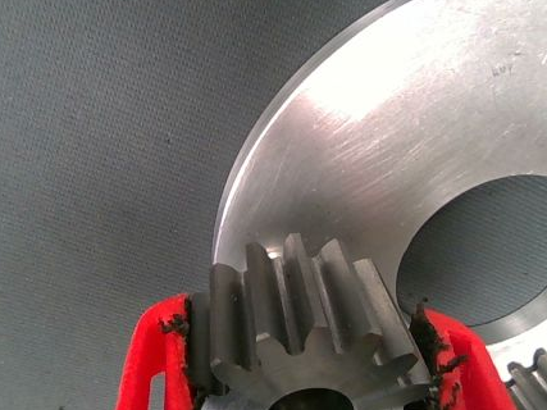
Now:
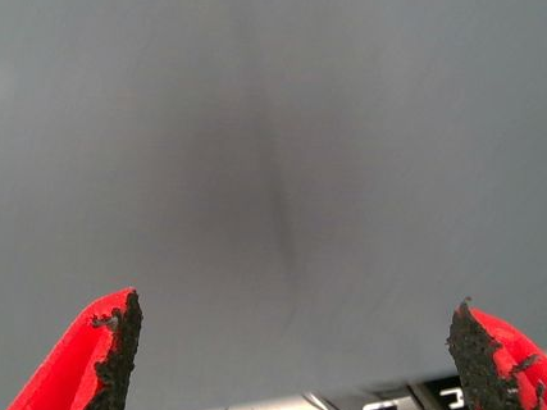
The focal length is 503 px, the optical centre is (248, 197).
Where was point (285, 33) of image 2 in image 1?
out of view
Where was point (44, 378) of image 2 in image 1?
on the gripper
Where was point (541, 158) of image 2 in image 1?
out of view
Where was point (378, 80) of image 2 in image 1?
out of view
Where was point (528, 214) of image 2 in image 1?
out of view
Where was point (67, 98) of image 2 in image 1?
out of view
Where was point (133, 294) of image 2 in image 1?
on the gripper
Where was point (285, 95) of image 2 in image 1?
out of view
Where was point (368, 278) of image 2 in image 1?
out of view
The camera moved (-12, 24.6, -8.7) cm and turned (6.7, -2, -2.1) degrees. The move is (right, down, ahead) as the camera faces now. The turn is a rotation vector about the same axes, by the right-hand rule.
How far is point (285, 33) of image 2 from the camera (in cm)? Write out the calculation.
Same point in image 1: out of view, so can't triangulate
Depth by eye: about 25.3 cm
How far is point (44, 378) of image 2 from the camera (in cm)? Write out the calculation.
Same point in image 1: it moves with the camera, so can't triangulate
Depth by eye: about 7.0 cm
